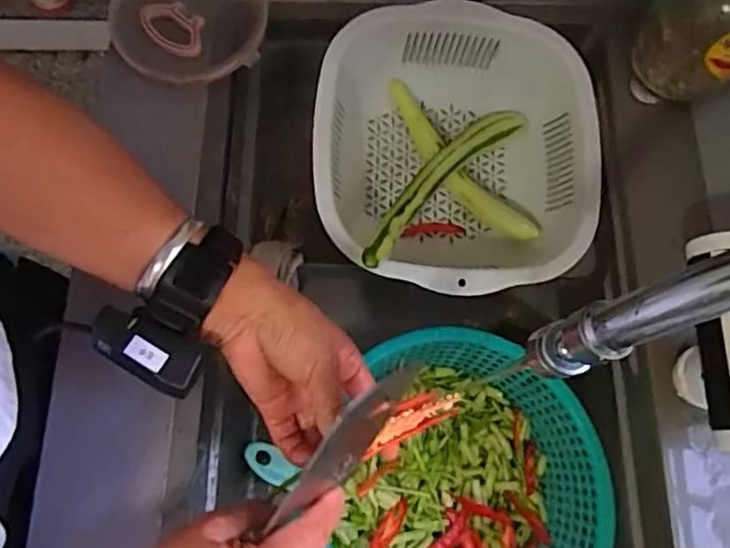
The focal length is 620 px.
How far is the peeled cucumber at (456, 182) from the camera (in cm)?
64.3
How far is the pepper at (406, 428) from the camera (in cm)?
44.8
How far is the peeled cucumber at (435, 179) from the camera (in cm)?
57.8
